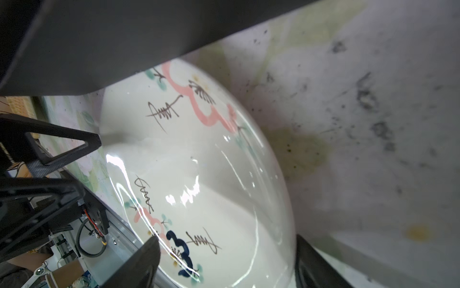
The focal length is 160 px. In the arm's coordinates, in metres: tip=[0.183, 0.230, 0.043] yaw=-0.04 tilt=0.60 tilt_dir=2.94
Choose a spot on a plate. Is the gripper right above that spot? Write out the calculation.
Plate: at (195, 174)
Where the gripper would land: (242, 219)
Offset right in the image ≈ -0.042 m
Offset up in the image ≈ 0.021 m
Image right, in the arm's axes = (cos(yaw), sin(yaw)) = (cos(-0.04), sin(-0.04)) = (0.999, -0.040)
Image up, in the arm's axes = (-sin(yaw), cos(yaw)) = (0.040, 0.999)
Move = offset right × image right + offset up × image up = -0.042 × (0.999, -0.040) + 0.021 × (0.040, 0.999) = (-0.041, 0.023) m
Goal = tip + move = (0.183, 0.230) + (-0.041, 0.023) = (0.142, 0.253) m
Distance to move = √((-0.041)² + 0.023²) = 0.047 m
Lined up (within 0.02 m)? 0.047 ≥ 0.02, so no
